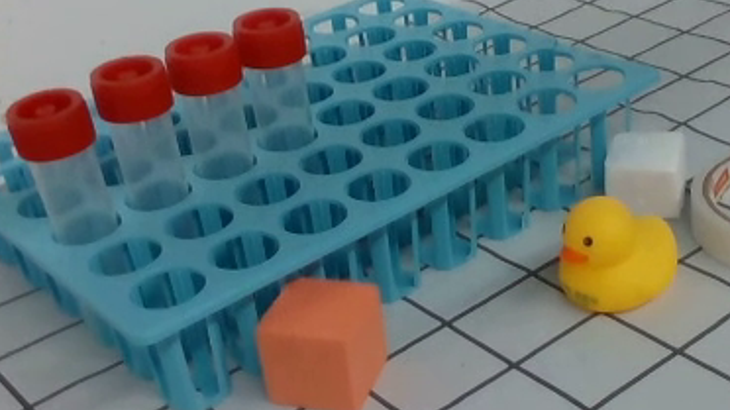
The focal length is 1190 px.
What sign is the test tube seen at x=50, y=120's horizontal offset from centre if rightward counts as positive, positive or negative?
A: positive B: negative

B

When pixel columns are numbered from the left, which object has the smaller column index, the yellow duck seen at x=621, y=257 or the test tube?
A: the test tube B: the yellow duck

A

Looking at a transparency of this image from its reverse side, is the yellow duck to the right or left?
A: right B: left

B

